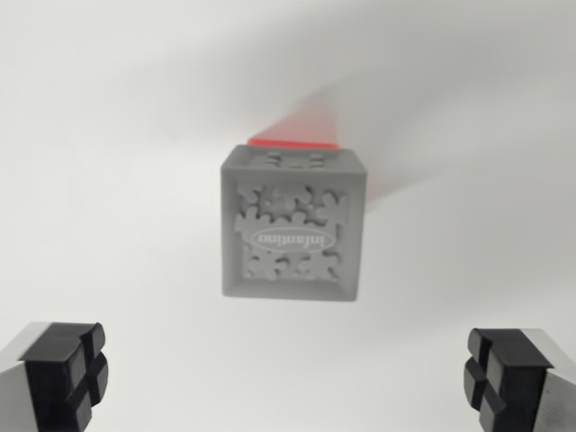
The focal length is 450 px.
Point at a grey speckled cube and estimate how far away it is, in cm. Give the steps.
Position in the image: (292, 202)
Opposite edges: (221, 220), (361, 225)
Size in the image = sqrt((361 - 221)^2 + (225 - 220)^2) = 140 px
True size: about 5.4 cm
Depth = focal length * true size / size in the image = 450 * 5.4 / 140 = 17.4 cm
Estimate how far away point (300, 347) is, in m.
0.310
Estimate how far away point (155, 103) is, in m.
0.265
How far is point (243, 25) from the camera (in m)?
0.253
